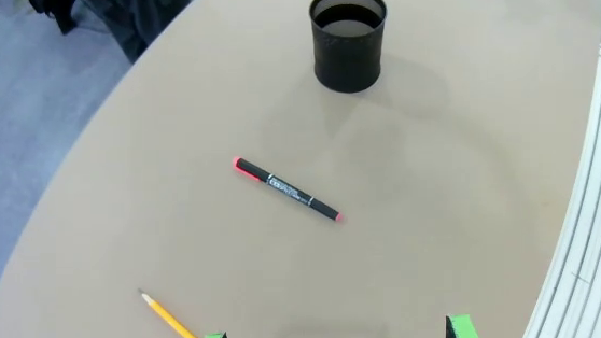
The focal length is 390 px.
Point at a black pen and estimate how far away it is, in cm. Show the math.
Position in the image: (287, 188)
Edge pixels: (233, 161), (341, 217)
Span in pixels = √((341 - 233)² + (217 - 161)²) = 122 px
Real span ≈ 13.6 cm
Depth = focal length · real span / span in pixels = 390 · 13.6 / 122 = 43.5 cm
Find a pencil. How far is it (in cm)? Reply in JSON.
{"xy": [176, 327], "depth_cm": 37.5}
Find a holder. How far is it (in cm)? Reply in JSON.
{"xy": [348, 39], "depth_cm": 36.3}
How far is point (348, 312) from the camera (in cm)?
38.3
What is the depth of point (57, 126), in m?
1.582
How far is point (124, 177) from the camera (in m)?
0.433
